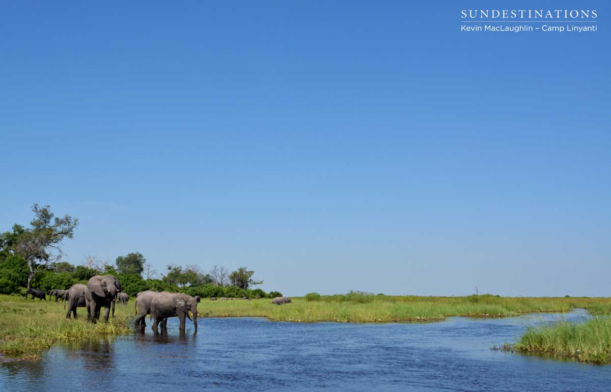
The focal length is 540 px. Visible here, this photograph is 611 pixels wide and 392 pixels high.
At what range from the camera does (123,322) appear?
1131 inches

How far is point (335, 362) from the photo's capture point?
66.7ft

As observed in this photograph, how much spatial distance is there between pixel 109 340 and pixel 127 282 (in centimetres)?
4365

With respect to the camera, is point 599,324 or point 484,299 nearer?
point 599,324

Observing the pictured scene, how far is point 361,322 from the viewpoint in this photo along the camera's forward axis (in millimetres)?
40750

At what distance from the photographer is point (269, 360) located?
20.7 metres

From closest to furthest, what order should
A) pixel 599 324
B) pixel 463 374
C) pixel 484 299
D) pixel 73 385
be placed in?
pixel 73 385 < pixel 463 374 < pixel 599 324 < pixel 484 299

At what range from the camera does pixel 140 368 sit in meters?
17.4

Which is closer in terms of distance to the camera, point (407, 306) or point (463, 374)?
point (463, 374)

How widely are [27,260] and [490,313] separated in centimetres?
6422

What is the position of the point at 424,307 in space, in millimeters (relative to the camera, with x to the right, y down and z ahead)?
(10499, 9828, 47500)

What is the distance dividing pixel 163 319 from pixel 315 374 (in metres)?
15.5

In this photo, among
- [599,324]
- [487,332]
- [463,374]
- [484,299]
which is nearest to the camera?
[463,374]

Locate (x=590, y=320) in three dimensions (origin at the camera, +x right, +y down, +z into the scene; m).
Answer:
(12.20, 5.32, 23.09)

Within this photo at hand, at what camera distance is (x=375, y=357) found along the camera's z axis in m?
21.7

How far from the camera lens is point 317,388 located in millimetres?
15336

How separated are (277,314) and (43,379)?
30.1m

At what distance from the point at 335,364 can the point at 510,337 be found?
44.0ft

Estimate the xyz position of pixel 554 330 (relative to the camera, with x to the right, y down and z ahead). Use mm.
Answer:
(10382, 5600, 22547)

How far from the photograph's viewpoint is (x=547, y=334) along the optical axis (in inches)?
882

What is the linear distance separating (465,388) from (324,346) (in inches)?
405

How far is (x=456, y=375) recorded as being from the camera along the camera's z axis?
1756 cm

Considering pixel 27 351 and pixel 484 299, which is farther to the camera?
pixel 484 299
